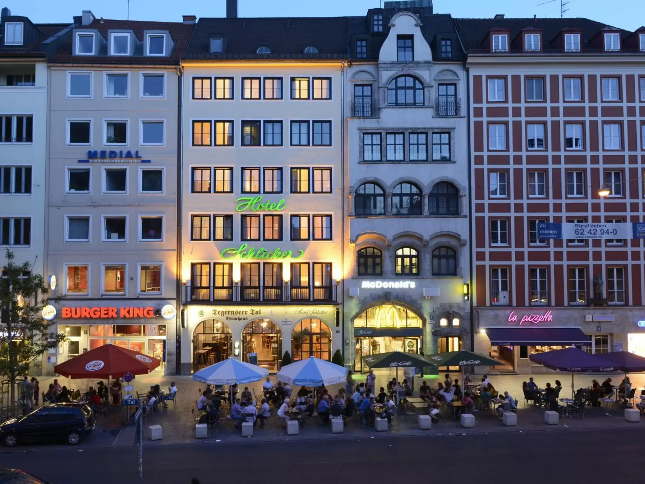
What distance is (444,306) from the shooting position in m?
35.5

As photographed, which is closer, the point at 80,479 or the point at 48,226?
the point at 80,479

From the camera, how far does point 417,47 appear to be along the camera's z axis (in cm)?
3631

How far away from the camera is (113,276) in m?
35.1

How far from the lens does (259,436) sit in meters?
22.0

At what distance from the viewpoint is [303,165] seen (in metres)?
35.8

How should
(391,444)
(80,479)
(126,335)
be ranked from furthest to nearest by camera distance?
(126,335), (391,444), (80,479)

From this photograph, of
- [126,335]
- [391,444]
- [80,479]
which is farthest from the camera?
[126,335]

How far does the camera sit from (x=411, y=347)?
117ft

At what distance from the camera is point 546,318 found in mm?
35251

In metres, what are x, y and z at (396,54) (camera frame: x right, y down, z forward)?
(4.51, -11.39, 36.41)

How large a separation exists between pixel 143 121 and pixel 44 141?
5923 millimetres

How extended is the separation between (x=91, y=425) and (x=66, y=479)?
4.63 m

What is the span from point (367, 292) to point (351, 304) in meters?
1.19

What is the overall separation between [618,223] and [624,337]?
8.69 metres

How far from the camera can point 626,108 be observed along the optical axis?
36257 mm

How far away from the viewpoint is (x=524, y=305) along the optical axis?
1396 inches

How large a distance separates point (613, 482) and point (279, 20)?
34.5 metres

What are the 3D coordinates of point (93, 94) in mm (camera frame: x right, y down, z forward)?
(-13780, -8839, 35567)

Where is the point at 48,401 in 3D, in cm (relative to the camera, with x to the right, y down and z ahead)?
(-1173, 684, 2530)

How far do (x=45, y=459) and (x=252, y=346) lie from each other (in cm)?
1706

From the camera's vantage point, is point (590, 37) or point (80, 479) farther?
point (590, 37)
